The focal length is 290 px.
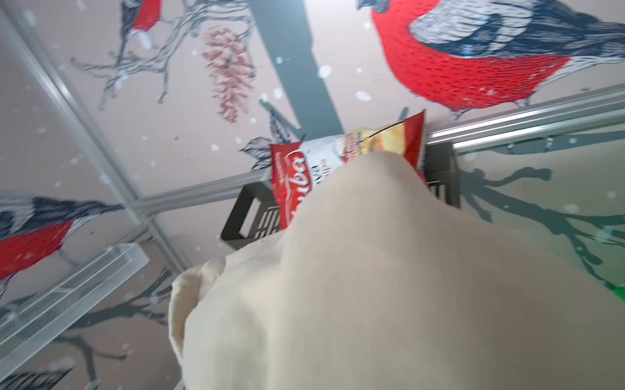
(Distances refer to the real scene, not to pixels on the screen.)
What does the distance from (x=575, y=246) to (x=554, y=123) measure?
21.9cm

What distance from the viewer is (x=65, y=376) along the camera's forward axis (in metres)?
0.726

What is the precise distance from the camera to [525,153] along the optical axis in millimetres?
406

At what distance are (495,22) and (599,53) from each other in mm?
128

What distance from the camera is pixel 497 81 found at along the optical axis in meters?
0.381

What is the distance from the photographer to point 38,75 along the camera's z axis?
73.9cm

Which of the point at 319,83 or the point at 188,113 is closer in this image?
the point at 319,83

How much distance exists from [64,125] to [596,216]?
109.4 cm

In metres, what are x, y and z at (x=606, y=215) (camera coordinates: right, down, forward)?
(0.448, 0.030, 0.391)

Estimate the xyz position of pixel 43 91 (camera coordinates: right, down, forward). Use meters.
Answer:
(-0.595, -0.220, 0.751)

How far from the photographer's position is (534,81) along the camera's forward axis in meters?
0.359

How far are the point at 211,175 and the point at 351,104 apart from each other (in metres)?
0.390

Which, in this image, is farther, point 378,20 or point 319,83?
point 319,83

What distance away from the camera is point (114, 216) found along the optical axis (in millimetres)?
836

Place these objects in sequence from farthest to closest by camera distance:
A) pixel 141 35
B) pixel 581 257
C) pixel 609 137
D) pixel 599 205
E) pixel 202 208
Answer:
pixel 202 208, pixel 141 35, pixel 581 257, pixel 599 205, pixel 609 137

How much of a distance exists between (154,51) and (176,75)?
0.056 m

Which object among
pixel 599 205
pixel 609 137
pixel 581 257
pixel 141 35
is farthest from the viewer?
pixel 141 35

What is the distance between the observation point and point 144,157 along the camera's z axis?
0.785 metres

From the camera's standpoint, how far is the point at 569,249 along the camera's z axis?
441 millimetres

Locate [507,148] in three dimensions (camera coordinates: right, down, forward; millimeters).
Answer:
(301, -67, 416)

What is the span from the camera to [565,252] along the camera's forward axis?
447 mm

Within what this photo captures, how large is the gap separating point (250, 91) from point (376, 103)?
0.806ft

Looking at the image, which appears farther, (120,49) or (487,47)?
(120,49)
